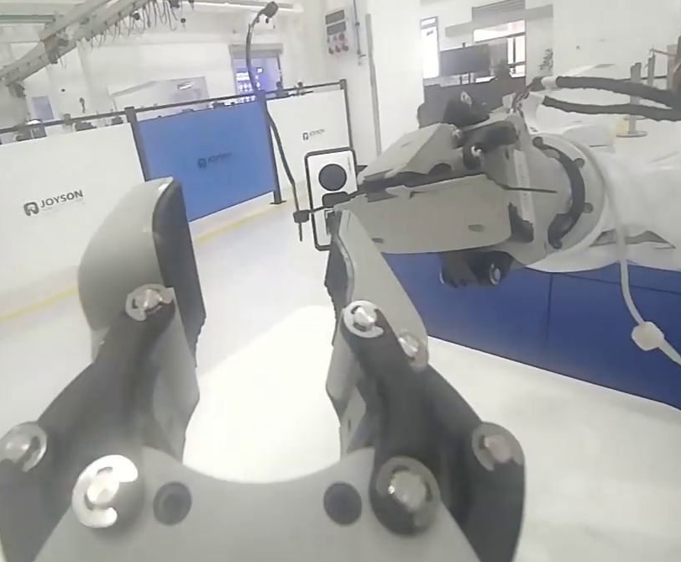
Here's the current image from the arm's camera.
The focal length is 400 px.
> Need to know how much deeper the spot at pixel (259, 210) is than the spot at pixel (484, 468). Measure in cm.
401 cm
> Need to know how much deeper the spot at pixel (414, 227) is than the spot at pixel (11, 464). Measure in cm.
9 cm
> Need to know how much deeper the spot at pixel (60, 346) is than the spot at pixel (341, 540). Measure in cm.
193 cm
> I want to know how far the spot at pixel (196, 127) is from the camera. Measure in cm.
323 cm
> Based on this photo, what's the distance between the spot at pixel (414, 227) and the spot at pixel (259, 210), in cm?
409 cm
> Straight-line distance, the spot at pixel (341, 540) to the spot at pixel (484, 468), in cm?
3 cm
